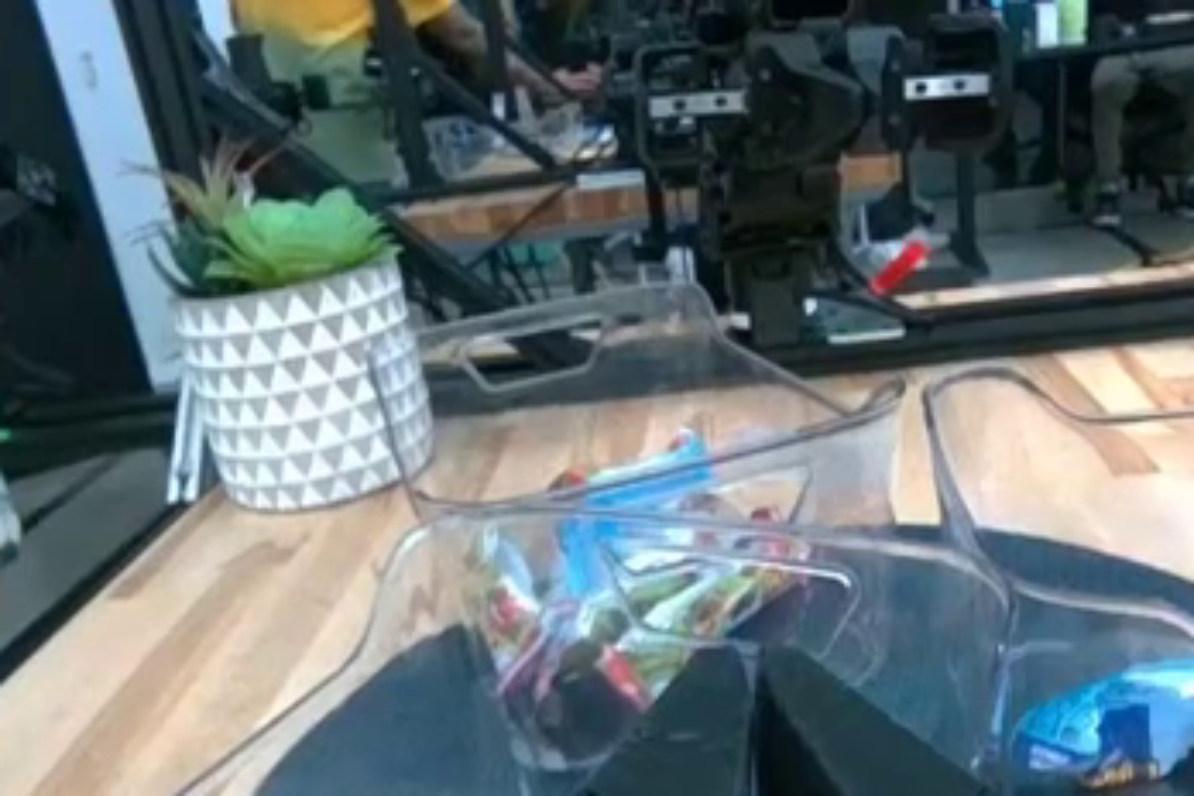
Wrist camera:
depth of the potted plant located at (293, 310) = 595 millimetres
the potted plant located at (293, 310) width, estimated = 123 millimetres
